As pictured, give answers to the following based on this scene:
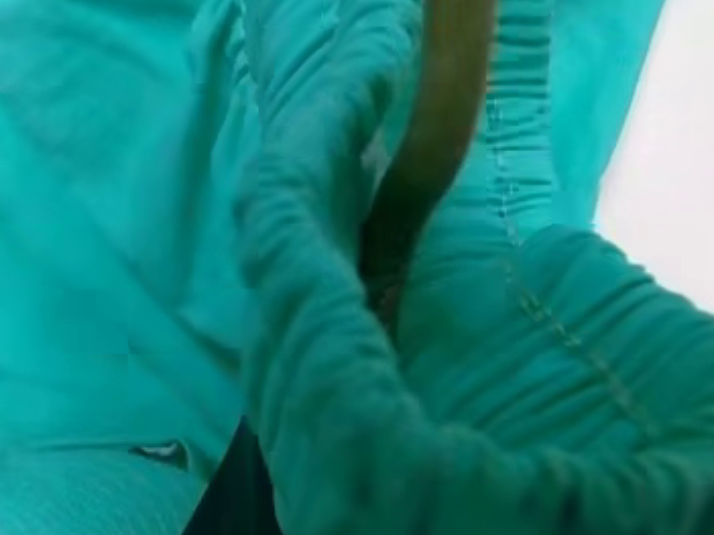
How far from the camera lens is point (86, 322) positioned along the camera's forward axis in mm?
107

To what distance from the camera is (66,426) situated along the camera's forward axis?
104 mm

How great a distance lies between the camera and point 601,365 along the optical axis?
7.2 centimetres

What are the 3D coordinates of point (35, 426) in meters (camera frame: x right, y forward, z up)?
(-0.044, 0.104, -0.022)

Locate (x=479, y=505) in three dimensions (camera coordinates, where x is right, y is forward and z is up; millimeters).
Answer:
(10, 66, -19)

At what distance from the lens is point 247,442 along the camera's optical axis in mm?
71

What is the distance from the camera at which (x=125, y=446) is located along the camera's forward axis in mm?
103

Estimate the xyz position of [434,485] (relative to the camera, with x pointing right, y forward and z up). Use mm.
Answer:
(6, 64, -17)

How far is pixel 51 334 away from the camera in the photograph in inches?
4.22

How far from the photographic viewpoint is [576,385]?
2.78 inches

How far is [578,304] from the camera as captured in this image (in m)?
0.076

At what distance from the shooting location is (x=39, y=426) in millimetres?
104
